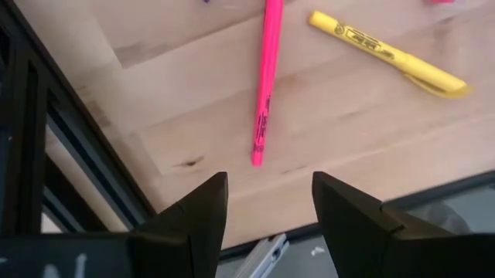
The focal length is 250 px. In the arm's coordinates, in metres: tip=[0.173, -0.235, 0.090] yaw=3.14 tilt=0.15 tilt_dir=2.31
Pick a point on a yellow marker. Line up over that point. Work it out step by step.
Yellow marker: at (387, 53)
Going straight down, the gripper lands at: (250, 110)
Error right in the image: about 0.096 m
Error up in the image: about 0.043 m
Image right, in the arm's axes = (cos(yaw), sin(yaw)) = (cos(3.14), sin(3.14)) = (-1.000, 0.002)
Image up, in the arm's axes = (-sin(yaw), cos(yaw)) = (-0.002, -1.000)
Move = error right * image right + error up * image up = 0.096 * (-1.000, 0.002) + 0.043 * (-0.002, -1.000) = (-0.096, -0.043) m
Target = tip + move = (0.173, -0.235) + (-0.096, -0.043) = (0.077, -0.278) m
Length of the move = sqrt((-0.096)^2 + (-0.043)^2) = 0.105 m
Lined up to begin with (within 0.02 m)? 0.105 >= 0.02, so no
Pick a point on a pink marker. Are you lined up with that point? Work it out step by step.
Pink marker: at (264, 77)
Going straight down, the gripper lands at: (250, 110)
Error right in the image: about 0.010 m
Error up in the image: about 0.027 m
Image right, in the arm's axes = (cos(yaw), sin(yaw)) = (cos(3.14), sin(3.14)) = (-1.000, 0.002)
Image up, in the arm's axes = (-sin(yaw), cos(yaw)) = (-0.002, -1.000)
Move = error right * image right + error up * image up = 0.010 * (-1.000, 0.002) + 0.027 * (-0.002, -1.000) = (-0.010, -0.027) m
Target = tip + move = (0.173, -0.235) + (-0.010, -0.027) = (0.163, -0.262) m
Length of the move = sqrt((-0.010)^2 + (-0.027)^2) = 0.029 m
Lined up (within 0.02 m)? 0.029 >= 0.02, so no
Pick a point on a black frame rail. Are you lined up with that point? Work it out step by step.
Black frame rail: at (69, 132)
Going straight down, the gripper lands at: (250, 110)
Error right in the image: about -0.136 m
Error up in the image: about -0.009 m
Image right, in the arm's axes = (cos(yaw), sin(yaw)) = (cos(3.14), sin(3.14)) = (-1.000, 0.002)
Image up, in the arm's axes = (-sin(yaw), cos(yaw)) = (-0.002, -1.000)
Move = error right * image right + error up * image up = -0.136 * (-1.000, 0.002) + (-0.009) * (-0.002, -1.000) = (0.136, 0.009) m
Target = tip + move = (0.173, -0.235) + (0.136, 0.009) = (0.309, -0.226) m
Length of the move = sqrt(0.136^2 + 0.009^2) = 0.136 m
Lined up (within 0.02 m)? 0.136 >= 0.02, so no
